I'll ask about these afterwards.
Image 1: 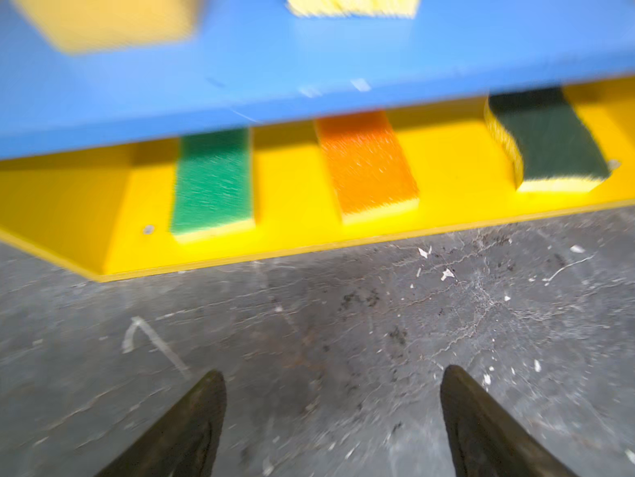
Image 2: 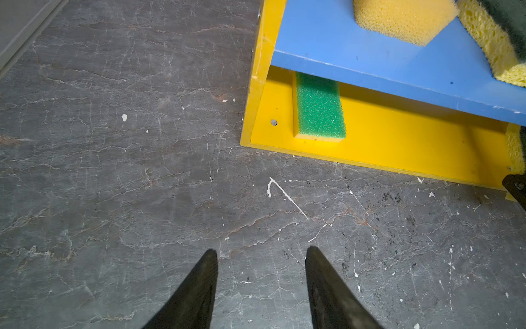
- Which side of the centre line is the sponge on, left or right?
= right
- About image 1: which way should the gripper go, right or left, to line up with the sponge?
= left
